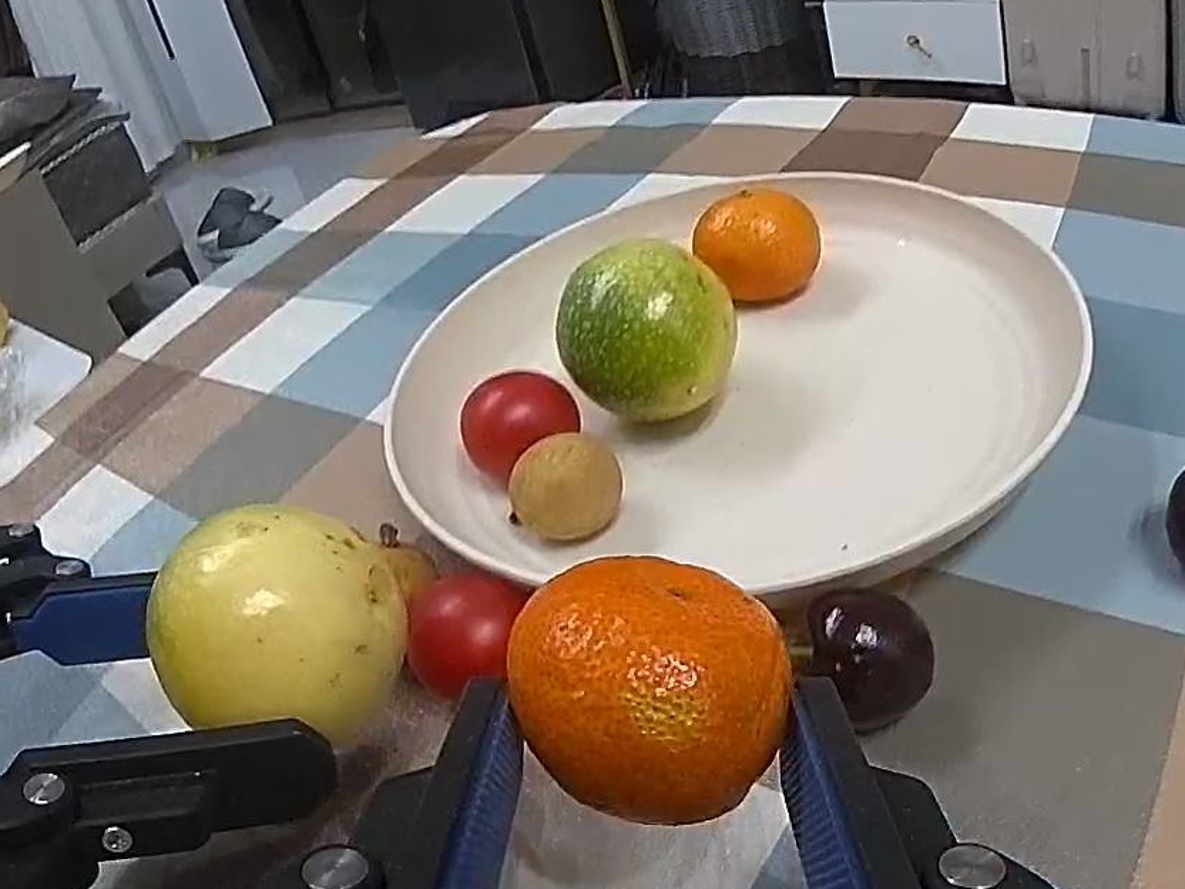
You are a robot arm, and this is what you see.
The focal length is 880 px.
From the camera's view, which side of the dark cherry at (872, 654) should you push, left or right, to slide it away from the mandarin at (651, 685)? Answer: left
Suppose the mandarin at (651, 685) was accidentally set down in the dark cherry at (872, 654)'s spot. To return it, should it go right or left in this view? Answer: left
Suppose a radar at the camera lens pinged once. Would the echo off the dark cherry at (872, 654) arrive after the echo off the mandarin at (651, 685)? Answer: yes
